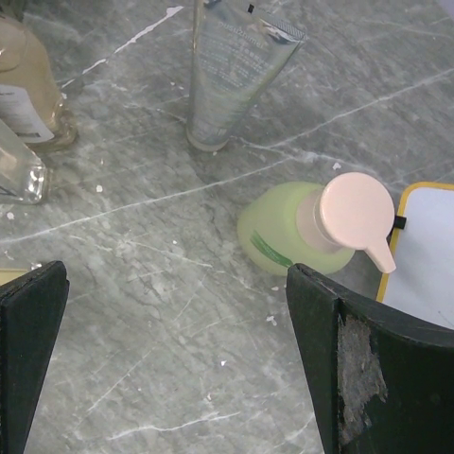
How should I move, left or right, to get my gripper in line with the cream bottle at [4, 61]? Tell me briefly. Left, I think.
how far r the fingers from the yellow-green bottle at [312, 224]
Give it in m. Round it. Tell me briefly. 0.12 meters away.
How far is the grey tube beyond where the jaws currently end, along the gripper axis (m)? Round it. Tell me briefly. 0.17 meters more.
